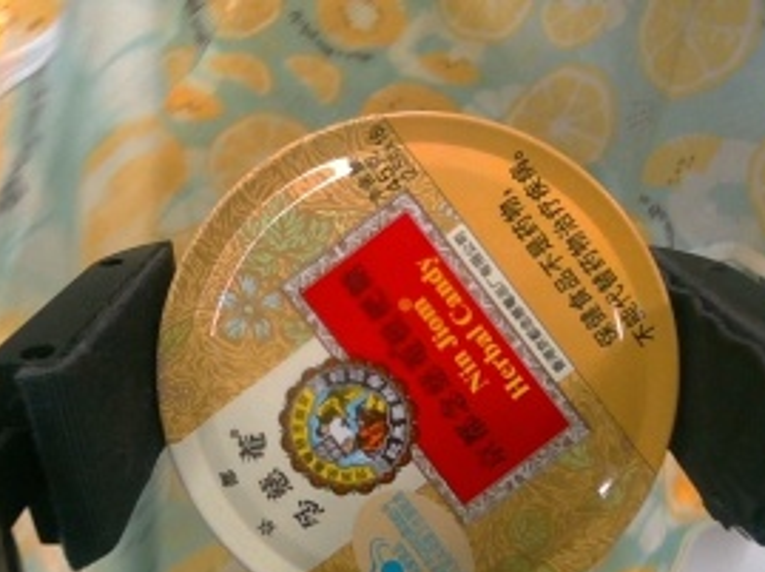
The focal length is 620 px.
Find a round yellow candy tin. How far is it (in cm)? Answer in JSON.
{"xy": [419, 345], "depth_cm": 7.5}
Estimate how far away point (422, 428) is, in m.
0.076
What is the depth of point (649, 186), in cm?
25.1
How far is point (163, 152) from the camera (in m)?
0.261
